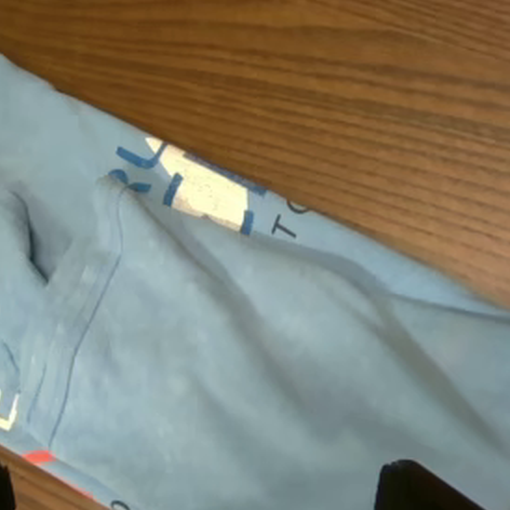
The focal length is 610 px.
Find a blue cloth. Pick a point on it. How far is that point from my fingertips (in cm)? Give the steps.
Where the fingertips would meet: pixel (190, 491), depth ≈ 9.5 cm
Blue cloth: pixel (179, 337), depth ≈ 32.5 cm
Forward = object depth - fingertip depth = 32.5 - 9.5 = 23.0 cm
Right of the fingertips ≈ -0.7 cm
Down from the fingertips ≈ 0.2 cm
Total distance = sqrt(forward^2 + right^2 + down^2) = sqrt(23.0^2 + (-0.7)^2 + 0.2^2) = 23.0 cm
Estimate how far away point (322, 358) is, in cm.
29.4
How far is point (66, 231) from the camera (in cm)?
38.1
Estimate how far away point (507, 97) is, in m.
0.299
